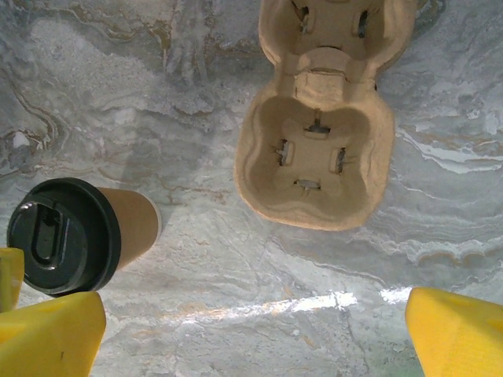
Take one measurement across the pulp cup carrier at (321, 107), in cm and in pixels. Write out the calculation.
True size ≈ 9.5 cm
Endpoints: (255, 96), (393, 119)
Size in pixels = √((393 − 255)² + (119 − 96)²) = 140 px
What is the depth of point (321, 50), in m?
0.211
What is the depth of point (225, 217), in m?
0.290
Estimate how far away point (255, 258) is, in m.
0.286
